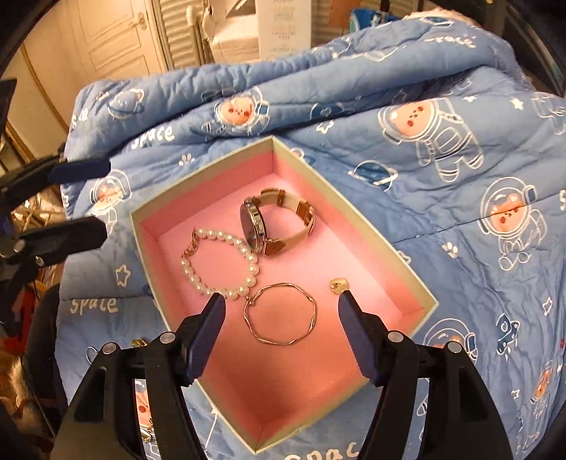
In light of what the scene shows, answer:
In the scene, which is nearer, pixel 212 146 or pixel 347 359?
pixel 347 359

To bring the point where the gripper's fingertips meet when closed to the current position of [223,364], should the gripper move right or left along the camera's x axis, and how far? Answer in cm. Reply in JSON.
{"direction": "left", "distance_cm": 4.6}

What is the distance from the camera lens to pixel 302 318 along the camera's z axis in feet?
0.521

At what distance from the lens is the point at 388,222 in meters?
0.198

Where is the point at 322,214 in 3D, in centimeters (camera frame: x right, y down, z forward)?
(3.6, -2.1, 19.1)

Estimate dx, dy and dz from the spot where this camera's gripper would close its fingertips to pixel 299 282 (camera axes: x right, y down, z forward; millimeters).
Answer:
(12, -1, 43)

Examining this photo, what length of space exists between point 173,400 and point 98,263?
8.25 inches

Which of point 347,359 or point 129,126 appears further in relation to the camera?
point 129,126

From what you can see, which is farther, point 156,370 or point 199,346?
point 199,346

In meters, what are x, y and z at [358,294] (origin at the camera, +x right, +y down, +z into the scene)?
(0.062, 0.045, 0.166)

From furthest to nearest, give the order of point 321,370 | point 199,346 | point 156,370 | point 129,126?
point 129,126 → point 321,370 → point 199,346 → point 156,370

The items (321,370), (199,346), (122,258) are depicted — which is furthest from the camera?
(122,258)

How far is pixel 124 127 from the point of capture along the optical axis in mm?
204

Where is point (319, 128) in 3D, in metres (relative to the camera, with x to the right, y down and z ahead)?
(0.042, -0.128, 0.227)

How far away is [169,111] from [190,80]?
0.160 ft

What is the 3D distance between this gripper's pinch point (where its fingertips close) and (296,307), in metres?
0.039

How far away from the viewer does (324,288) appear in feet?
0.556

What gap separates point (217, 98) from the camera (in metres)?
0.231

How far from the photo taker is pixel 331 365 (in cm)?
14.0

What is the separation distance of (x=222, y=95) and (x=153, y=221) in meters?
0.183

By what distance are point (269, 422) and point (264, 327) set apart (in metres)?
0.078

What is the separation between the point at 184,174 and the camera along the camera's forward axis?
22.2cm

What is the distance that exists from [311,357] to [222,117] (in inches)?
10.40

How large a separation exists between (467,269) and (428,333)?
0.089 meters

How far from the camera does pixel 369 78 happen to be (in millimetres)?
168

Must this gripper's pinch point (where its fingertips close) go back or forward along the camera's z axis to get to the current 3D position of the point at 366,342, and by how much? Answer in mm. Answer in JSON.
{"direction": "back", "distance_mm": 56}

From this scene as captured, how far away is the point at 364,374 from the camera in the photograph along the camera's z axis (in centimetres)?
6.7
